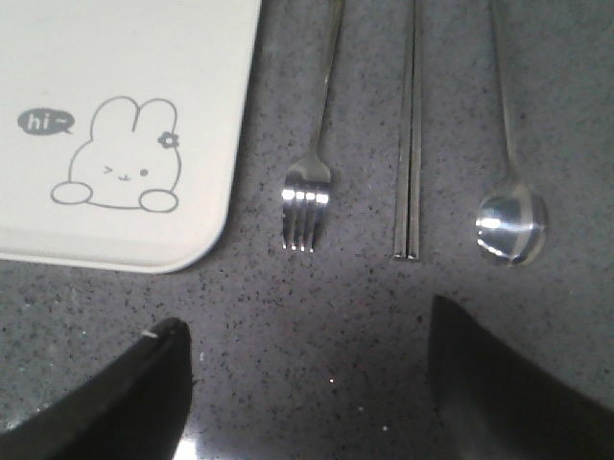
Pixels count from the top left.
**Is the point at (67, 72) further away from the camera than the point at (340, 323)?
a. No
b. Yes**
b

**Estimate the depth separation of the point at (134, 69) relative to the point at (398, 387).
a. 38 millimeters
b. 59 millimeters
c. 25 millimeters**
b

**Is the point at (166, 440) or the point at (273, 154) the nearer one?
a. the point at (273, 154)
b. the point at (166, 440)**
b

